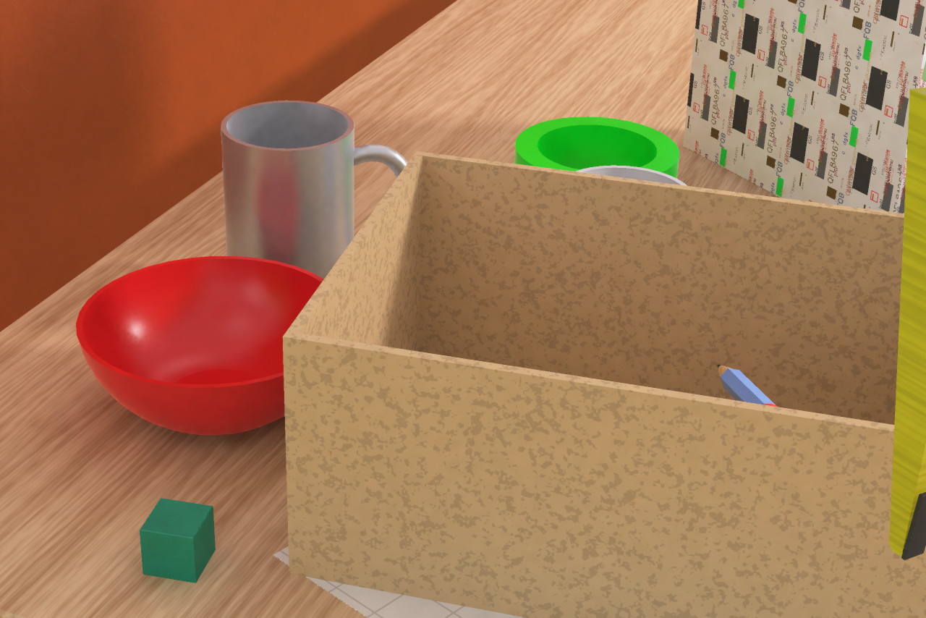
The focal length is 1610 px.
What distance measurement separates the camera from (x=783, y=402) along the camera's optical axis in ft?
2.721

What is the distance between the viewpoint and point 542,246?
82.2cm

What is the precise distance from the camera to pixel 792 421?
0.609 m

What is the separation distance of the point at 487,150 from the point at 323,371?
1.649 ft

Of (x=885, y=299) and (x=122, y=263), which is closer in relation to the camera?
(x=885, y=299)

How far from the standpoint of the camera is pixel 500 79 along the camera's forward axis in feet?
4.115

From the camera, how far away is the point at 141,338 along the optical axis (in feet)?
2.769

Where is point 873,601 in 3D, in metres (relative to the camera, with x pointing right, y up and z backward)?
(0.163, -0.116, -0.638)

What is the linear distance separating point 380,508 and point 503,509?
5.3cm

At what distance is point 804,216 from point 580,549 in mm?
220

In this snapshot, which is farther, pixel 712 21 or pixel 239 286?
pixel 712 21

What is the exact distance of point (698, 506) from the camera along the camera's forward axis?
2.091 ft

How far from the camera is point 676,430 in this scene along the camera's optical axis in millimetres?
624

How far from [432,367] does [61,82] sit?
53.1cm

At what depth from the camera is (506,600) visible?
0.683m

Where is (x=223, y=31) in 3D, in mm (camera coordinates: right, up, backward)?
(-188, 217, -1257)
